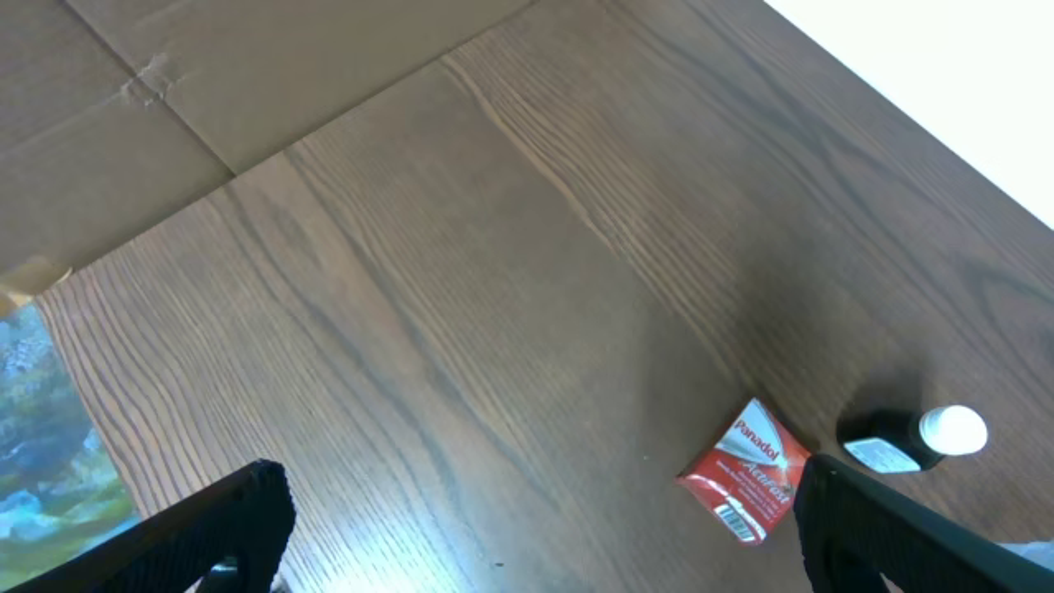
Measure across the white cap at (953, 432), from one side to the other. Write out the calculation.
Actual size: about 3.0 cm
Opposite edges: (953, 406), (953, 453)
Size in pixels = 453 - 406 = 47 px
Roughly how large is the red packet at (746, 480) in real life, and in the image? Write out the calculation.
Actual size: about 8.5 cm
Opposite edges: (714, 515), (790, 435)
Size in pixels = sqrt((790 - 714)^2 + (515 - 435)^2) = 110 px
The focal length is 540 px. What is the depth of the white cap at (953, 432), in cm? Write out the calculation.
Depth = focal length * actual size / size in pixels = 540 * 3.0 / 47 = 34.5 cm
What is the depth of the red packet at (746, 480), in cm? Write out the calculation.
Depth = focal length * actual size / size in pixels = 540 * 8.5 / 110 = 41.7 cm
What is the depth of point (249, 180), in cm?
53.1
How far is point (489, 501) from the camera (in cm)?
42.5
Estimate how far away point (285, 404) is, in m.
0.453
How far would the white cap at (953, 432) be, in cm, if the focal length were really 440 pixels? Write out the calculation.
Depth = focal length * actual size / size in pixels = 440 * 3.0 / 47 = 28.1 cm
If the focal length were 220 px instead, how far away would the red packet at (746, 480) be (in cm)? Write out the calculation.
Depth = focal length * actual size / size in pixels = 220 * 8.5 / 110 = 17.0 cm
